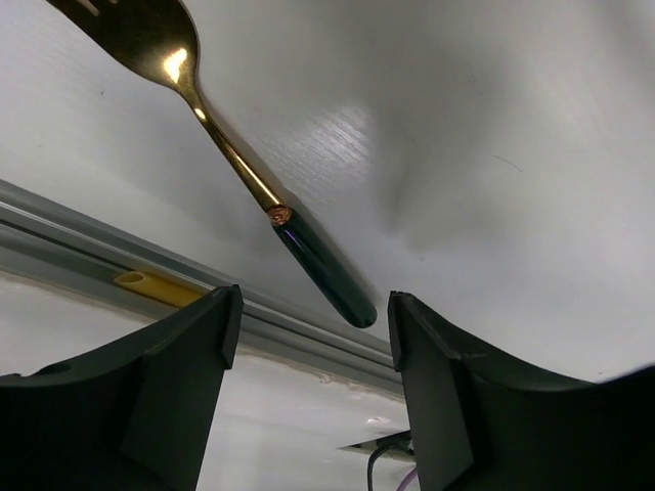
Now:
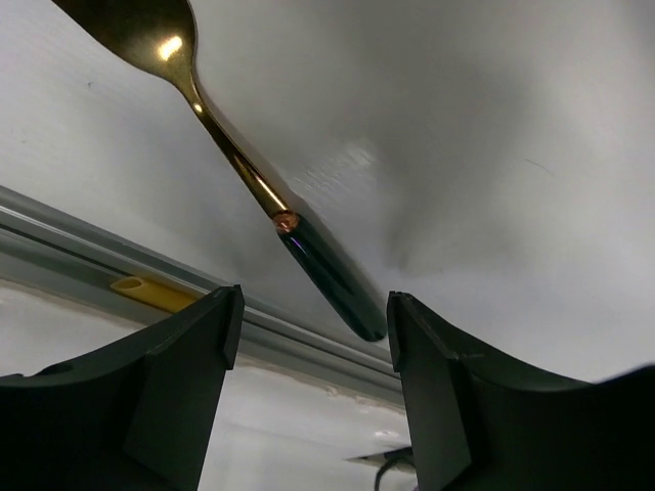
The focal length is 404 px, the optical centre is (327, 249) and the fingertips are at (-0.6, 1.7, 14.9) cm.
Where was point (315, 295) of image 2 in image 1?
[309, 285]
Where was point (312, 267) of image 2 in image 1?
[305, 258]
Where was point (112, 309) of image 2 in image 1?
[117, 302]
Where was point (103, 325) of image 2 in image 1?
[110, 317]
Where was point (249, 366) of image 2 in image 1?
[246, 355]
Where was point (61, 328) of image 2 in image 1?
[71, 320]
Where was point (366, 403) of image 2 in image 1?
[358, 389]
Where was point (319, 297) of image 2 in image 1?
[313, 287]
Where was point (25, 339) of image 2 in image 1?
[32, 332]
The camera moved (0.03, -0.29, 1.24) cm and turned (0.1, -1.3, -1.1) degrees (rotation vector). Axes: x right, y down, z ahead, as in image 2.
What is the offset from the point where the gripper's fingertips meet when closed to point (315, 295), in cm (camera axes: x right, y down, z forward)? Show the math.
Match in image 1: (309, 285)
Lens distortion: small
Without the rotation = (309, 285) rotated by (-0.1, 1.3, 1.1) degrees = (317, 285)
Shift in y = 285 - 295 = -10 px
Pixels from centre = 285 - 249 = 36 px
Depth = (focal length · move down - pixels from centre · move ahead) / shift = (404 · (-0.29) - 36 · 1.24) / (-10) = (-117.16 - 44.64) / (-10) = -161.8 / (-10) = 16.2 cm
Right of the camera = (x - centre x) · depth / focal length = (315 - 327) · 16.2 / 404 = -0.5 cm
Down from the camera = (y - centre y) · depth / focal length = (295 - 249) · 16.2 / 404 = 1.8 cm
From the fingertips = (right, down, depth) - fingertips = (-0.5, 1.8, 16.2) - (-0.6, 1.7, 14.9) = (0.1, 0.1, 1.3) cm
Is that point where the fingertips would close? maybe
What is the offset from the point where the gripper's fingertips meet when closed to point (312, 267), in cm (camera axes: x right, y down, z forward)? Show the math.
Match in image 1: (305, 258)
Lens distortion: small, but the point shifts too little to triangulate reliably
Estimated depth ≈ 14.2 cm
Right of the camera = (x - centre x) · depth / focal length = (312 - 327) · 14.2 / 404 = -0.5 cm
Down from the camera = (y - centre y) · depth / focal length = (267 - 249) · 14.2 / 404 = 0.6 cm
From the fingertips = (right, down, depth) - fingertips = (-0.5, 0.6, 14.2) - (-0.6, 1.7, 14.9) = (0.1, -1.1, -0.7) cm
Is that point where the fingertips would close? maybe
